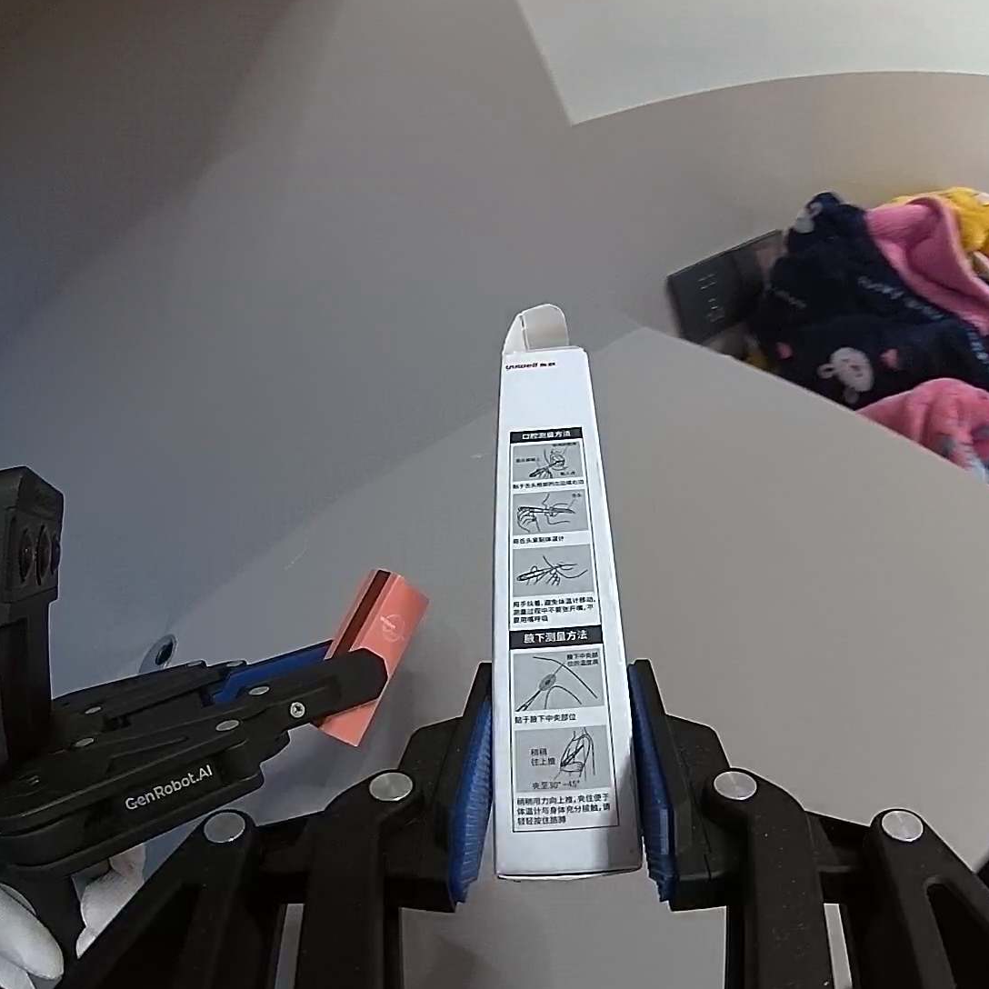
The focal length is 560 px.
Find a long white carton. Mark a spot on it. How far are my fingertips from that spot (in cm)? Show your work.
Where the fingertips would meet: pixel (572, 696), depth ~ 12.9 cm
Long white carton: pixel (552, 604), depth ~ 11.4 cm
Ahead = object depth - fingertip depth = 11.4 - 12.9 = -1.5 cm
Right of the fingertips ~ -0.4 cm
Down from the fingertips ~ -2.4 cm
Straight-line distance = sqrt(ahead**2 + right**2 + down**2) = sqrt((-1.5)**2 + (-0.4)**2 + (-2.4)**2) = 2.9 cm
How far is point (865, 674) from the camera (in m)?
0.22
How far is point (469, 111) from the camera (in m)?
0.35
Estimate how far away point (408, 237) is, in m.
0.39
